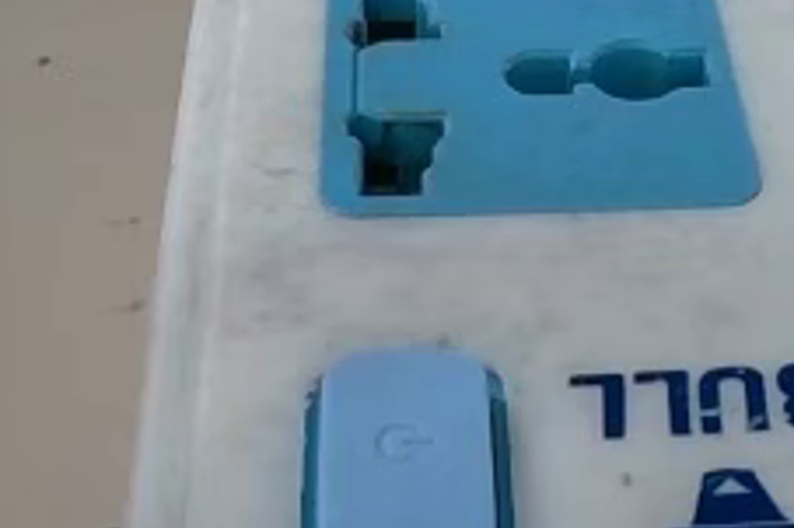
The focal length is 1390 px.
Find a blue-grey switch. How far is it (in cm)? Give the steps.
Pixel: (407, 417)
Endpoints: (316, 480), (494, 480)
Size in pixels = 494 - 316 = 178 px
True size: about 1.0 cm
Distance from the camera = focal length * true size / size in pixels = 1390 * 1.0 / 178 = 7.8 cm
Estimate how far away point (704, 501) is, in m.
0.081
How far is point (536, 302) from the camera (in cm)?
9.1
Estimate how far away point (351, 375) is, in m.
0.084
